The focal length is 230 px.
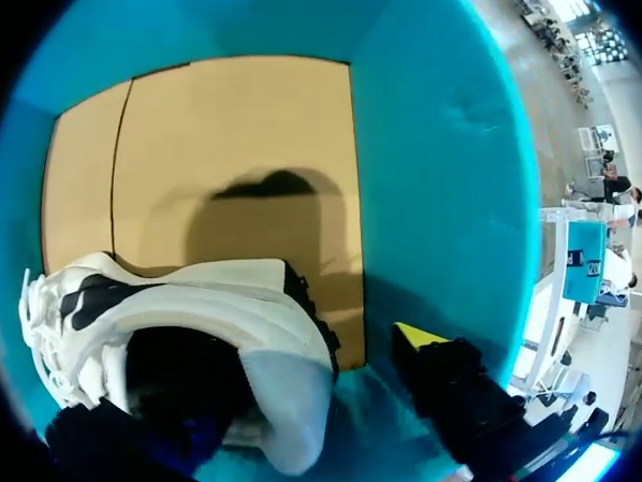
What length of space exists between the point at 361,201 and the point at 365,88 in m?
0.09

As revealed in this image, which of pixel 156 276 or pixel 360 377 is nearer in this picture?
pixel 156 276

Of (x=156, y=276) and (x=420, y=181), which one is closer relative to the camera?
(x=420, y=181)

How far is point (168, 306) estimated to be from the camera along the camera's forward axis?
0.218 feet

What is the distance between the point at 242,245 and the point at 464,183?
5.56 inches

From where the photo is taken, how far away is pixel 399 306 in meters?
0.13

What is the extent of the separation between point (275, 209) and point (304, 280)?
0.182ft

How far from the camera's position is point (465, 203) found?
74 mm

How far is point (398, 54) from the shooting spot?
9.1 cm

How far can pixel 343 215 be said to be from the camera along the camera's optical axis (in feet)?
0.56

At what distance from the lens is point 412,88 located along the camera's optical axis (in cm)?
9.1

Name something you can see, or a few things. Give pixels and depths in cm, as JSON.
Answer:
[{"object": "cardboard floor", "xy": [233, 139], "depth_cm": 14.7}]

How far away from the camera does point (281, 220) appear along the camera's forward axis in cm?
16.1

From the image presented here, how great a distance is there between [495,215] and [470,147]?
0.090 ft

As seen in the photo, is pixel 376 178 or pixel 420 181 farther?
pixel 376 178

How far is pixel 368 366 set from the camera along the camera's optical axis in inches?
7.03

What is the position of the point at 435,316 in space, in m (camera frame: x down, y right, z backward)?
(0.037, 0.056, -0.096)

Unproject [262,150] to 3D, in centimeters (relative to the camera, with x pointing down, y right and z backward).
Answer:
(-6.6, -4.4, -15.3)
